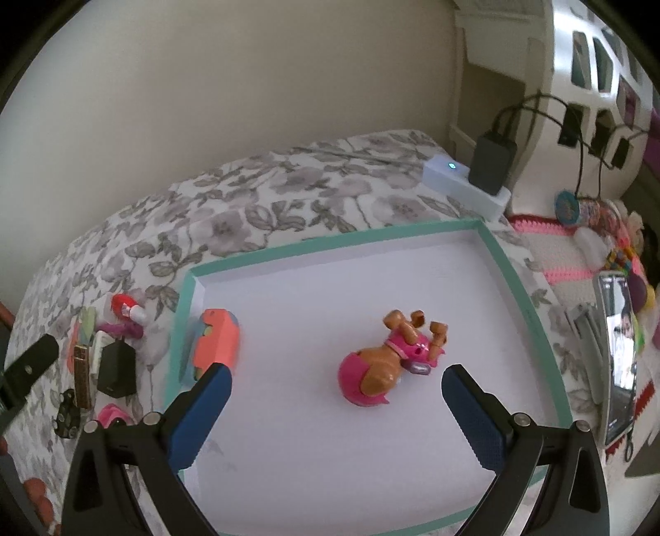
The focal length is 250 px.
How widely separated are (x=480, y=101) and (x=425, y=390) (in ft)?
1.607

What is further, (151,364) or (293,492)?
(151,364)

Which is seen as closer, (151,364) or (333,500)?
(333,500)

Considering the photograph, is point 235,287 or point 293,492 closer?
point 293,492

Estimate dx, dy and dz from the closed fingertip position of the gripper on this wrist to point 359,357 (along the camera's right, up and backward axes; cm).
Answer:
(1.4, -0.3, -2.0)

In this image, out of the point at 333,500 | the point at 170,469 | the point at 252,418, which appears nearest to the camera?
the point at 170,469

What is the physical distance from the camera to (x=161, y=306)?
0.235 m

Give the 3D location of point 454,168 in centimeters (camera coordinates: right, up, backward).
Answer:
(15.3, 15.7, -27.1)

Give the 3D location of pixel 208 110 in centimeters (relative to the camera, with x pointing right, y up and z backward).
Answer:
(-23.1, 33.1, -33.5)

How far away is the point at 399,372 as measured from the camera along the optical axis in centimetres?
14.4

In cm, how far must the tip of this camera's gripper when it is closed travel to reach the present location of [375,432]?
7.1

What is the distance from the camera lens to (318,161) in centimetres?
35.2

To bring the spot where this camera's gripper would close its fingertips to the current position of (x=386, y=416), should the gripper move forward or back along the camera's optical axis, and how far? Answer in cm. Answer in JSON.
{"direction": "forward", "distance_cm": 3.0}

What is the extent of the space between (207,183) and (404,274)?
354 millimetres

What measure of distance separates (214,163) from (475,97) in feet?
1.719

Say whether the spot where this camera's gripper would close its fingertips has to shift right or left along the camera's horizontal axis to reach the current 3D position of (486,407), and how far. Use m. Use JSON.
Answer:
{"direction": "right", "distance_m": 0.051}

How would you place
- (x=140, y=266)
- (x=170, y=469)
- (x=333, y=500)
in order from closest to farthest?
1. (x=170, y=469)
2. (x=333, y=500)
3. (x=140, y=266)

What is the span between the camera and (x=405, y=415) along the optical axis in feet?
0.519

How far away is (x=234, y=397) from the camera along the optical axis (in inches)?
6.92

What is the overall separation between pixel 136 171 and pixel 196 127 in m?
0.170

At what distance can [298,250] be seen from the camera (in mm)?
223

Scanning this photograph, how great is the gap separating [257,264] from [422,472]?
0.219 m

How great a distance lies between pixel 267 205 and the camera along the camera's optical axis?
28.4 centimetres

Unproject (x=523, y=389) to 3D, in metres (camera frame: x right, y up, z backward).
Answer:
(0.152, -0.080, -0.151)

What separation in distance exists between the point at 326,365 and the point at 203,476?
13.9 centimetres

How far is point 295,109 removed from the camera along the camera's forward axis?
0.375m

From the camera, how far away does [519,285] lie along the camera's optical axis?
0.175m
